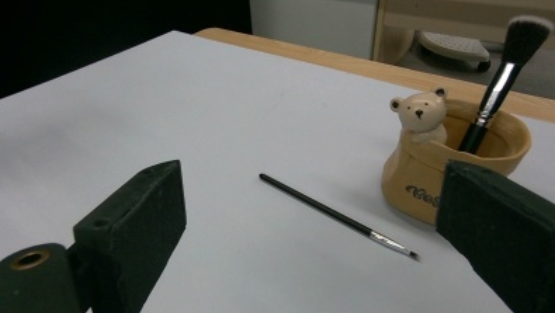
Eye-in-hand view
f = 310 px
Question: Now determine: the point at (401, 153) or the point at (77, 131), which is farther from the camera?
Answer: the point at (77, 131)

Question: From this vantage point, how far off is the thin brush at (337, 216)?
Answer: approximately 24.7 cm

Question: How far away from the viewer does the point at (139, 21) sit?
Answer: approximately 131.8 cm

